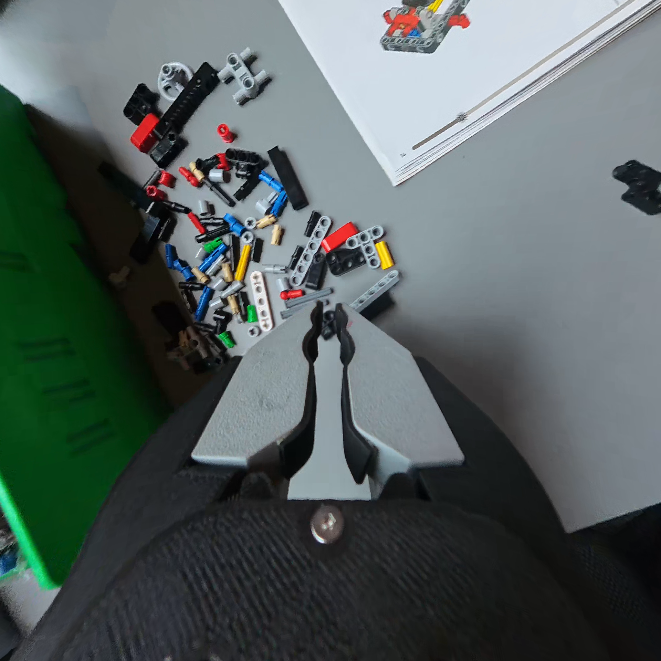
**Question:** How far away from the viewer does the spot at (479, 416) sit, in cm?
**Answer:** 7.4 cm

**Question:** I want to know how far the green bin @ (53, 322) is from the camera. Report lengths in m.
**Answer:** 0.141 m

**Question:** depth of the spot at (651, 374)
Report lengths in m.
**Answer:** 0.168 m

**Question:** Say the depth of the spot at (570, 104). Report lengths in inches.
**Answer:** 6.2 in

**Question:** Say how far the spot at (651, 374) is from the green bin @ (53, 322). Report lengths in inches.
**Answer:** 13.3 in

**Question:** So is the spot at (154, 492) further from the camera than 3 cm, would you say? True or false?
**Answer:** true

